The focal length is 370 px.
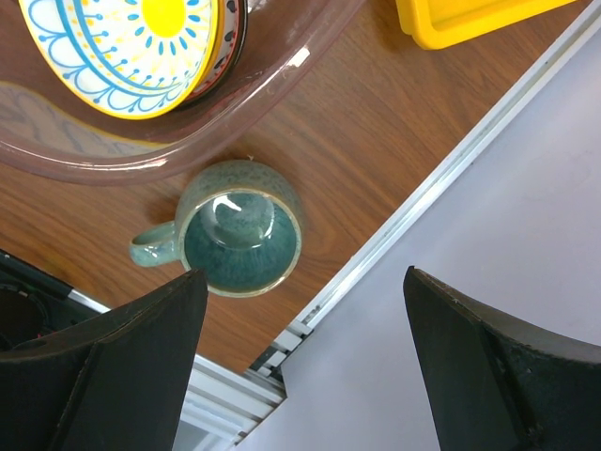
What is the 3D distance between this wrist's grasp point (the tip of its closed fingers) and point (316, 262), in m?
0.244

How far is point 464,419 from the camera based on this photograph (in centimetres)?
9.2

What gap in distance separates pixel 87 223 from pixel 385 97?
0.296 m

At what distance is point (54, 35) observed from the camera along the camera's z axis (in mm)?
216

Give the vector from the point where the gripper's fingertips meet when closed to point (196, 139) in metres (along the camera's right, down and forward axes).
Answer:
(-0.051, -0.061, 0.023)

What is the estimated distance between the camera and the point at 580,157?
324mm

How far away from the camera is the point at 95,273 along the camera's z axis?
1.164ft

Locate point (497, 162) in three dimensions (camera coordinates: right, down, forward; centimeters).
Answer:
(20.1, -7.3, 38.9)

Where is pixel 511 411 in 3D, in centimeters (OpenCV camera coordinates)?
(3.9, 3.5, 7.1)

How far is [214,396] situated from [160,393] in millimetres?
374

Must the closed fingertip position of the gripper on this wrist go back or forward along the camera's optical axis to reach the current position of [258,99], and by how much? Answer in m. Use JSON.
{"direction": "forward", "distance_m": 0.019}

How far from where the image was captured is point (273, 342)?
447 millimetres

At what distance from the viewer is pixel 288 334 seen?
445 mm

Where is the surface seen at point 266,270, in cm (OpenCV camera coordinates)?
(-3.6, 3.4, 32.1)

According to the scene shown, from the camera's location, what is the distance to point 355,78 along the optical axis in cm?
32.7

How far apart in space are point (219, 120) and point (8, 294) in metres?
0.291

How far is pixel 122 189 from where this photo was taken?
329mm

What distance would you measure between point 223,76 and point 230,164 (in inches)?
2.95

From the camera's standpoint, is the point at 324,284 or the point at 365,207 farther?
the point at 324,284

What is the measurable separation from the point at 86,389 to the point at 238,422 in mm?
438

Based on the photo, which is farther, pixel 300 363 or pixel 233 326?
pixel 300 363

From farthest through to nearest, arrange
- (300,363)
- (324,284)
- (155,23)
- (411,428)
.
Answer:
(300,363) > (324,284) > (411,428) > (155,23)

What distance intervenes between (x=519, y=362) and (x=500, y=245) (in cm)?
29.9

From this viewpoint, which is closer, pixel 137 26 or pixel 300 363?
pixel 137 26

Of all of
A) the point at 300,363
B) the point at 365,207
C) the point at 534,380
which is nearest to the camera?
the point at 534,380

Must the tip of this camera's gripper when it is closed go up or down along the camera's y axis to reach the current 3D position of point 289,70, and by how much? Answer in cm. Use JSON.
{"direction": "up", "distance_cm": 9.0}

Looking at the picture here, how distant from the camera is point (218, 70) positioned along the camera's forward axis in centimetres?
21.7
